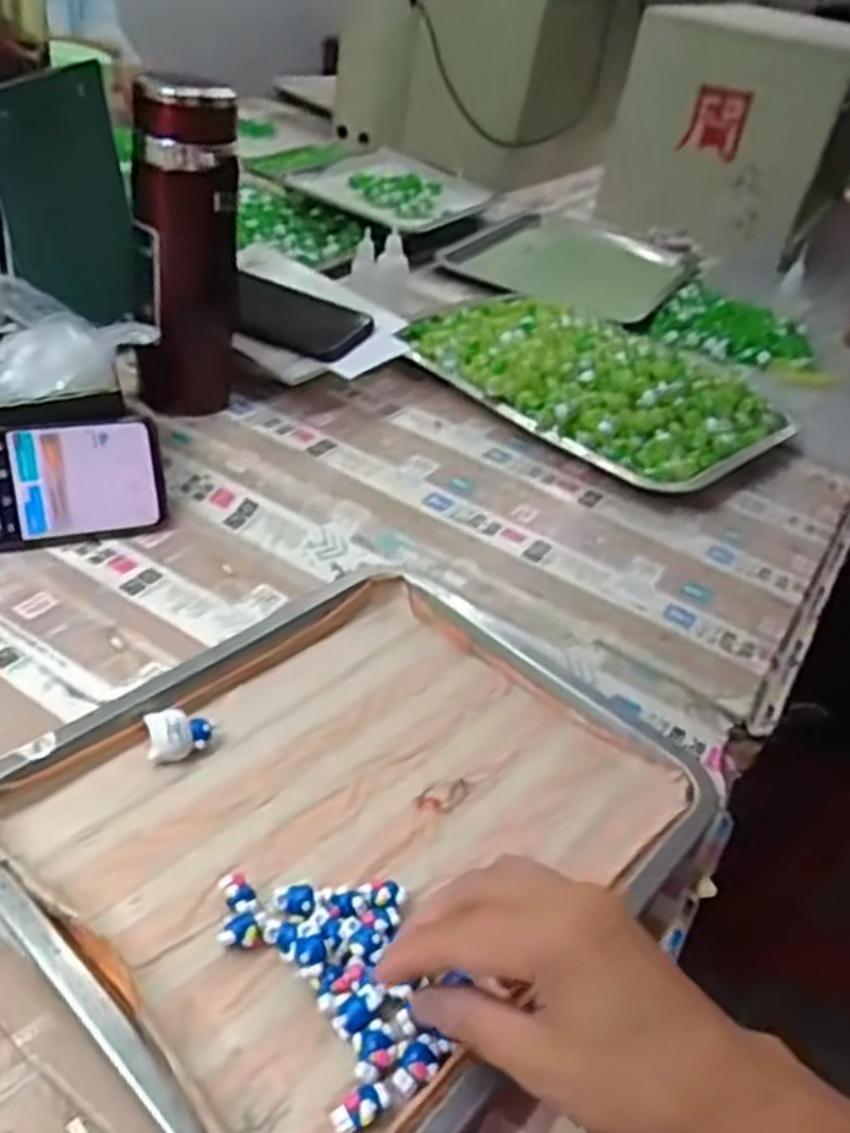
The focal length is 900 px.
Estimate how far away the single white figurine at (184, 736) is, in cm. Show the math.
Edge pixels: (147, 734), (216, 734)
Real size ≈ 3.6 cm
Size in pixels = 216 - 147 = 69 px
Distance = focal length * real size / size in pixels = 900 * 3.6 / 69 = 47.0 cm
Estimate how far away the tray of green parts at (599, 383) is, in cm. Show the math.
Edge pixels: (446, 309), (749, 462)
Real size ≈ 30.5 cm
Size in pixels = sqrt((749 - 446)^2 + (462 - 309)^2) = 339 px
Distance = focal length * real size / size in pixels = 900 * 30.5 / 339 = 81.0 cm
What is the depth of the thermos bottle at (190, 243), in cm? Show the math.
Edge pixels: (183, 76), (183, 415)
Real size ≈ 24.8 cm
Size in pixels = 415 - 76 = 339 px
Distance = focal length * real size / size in pixels = 900 * 24.8 / 339 = 65.8 cm
